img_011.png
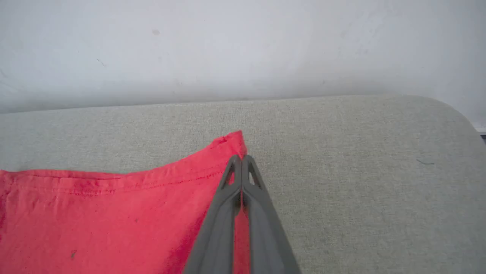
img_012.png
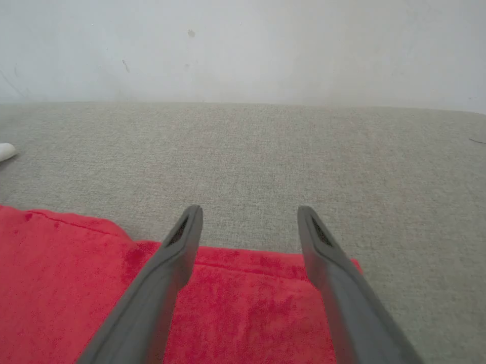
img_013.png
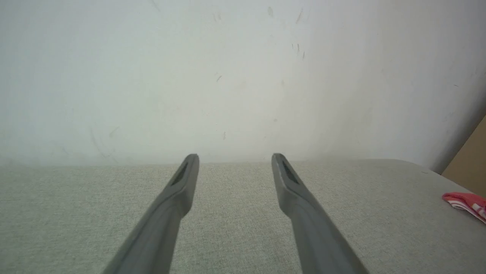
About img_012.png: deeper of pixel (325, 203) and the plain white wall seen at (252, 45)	The plain white wall seen at (252, 45).
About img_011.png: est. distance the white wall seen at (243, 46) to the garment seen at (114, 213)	268mm.
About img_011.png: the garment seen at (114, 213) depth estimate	198mm.
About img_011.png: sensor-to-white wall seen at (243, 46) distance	275mm.
